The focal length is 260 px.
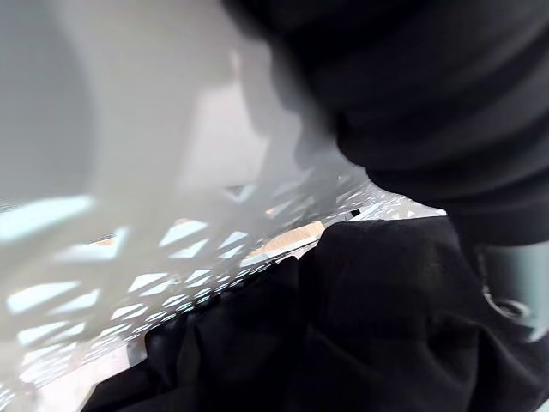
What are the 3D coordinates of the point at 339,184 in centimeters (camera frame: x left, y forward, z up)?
(-2.5, 11.3, 1.4)

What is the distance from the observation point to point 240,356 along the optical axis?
5.55 inches

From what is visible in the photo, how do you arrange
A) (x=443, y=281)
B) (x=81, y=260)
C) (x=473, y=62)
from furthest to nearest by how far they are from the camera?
1. (x=443, y=281)
2. (x=81, y=260)
3. (x=473, y=62)

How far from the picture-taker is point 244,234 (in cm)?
10.9

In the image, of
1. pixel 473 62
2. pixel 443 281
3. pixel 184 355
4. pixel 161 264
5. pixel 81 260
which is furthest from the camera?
pixel 184 355

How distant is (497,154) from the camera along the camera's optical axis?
0.055 metres

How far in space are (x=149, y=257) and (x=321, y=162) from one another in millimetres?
63

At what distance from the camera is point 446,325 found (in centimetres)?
10.8

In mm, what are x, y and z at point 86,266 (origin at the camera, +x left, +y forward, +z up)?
(52, 69, -14)

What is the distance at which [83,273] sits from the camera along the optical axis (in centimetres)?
7.1

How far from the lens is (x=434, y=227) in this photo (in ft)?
0.471

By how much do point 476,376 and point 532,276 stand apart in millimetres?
50

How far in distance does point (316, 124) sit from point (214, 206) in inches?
1.43

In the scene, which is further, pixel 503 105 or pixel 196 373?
pixel 196 373

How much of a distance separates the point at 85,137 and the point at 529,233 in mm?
100

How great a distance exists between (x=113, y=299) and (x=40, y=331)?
0.95 inches

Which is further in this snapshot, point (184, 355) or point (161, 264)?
point (184, 355)

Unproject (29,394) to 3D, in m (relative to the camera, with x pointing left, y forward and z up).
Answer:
(0.153, 0.153, -0.109)

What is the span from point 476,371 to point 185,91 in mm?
136

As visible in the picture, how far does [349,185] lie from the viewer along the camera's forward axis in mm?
122

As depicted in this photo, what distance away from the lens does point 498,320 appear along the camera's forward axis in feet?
0.337

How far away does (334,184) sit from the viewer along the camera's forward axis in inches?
4.35
